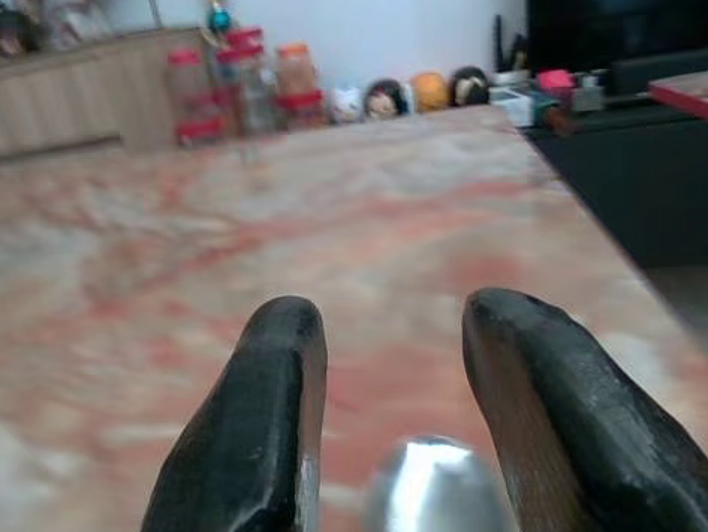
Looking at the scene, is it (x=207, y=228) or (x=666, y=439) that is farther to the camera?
(x=207, y=228)

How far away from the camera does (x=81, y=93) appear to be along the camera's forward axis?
1203mm

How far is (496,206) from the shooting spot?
0.458 meters

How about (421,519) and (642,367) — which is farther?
(642,367)

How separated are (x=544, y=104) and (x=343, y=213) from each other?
98.6cm

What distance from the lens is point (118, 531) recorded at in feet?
0.703

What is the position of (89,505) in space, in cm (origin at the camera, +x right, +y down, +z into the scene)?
(-10.1, 9.1, 22.8)

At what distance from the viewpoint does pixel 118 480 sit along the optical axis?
0.238 meters

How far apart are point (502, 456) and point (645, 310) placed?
0.237m

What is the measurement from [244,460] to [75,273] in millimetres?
451

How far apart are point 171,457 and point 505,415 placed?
0.046m

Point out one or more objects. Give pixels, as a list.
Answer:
- low wooden cabinet (21, 120)

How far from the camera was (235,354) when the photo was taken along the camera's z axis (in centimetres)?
7.9

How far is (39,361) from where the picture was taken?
338 mm

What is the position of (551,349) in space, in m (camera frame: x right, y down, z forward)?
(0.024, 0.010, 0.074)

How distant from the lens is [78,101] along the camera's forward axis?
120.8cm

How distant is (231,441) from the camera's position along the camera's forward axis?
0.205 feet

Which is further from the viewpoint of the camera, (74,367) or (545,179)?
(545,179)
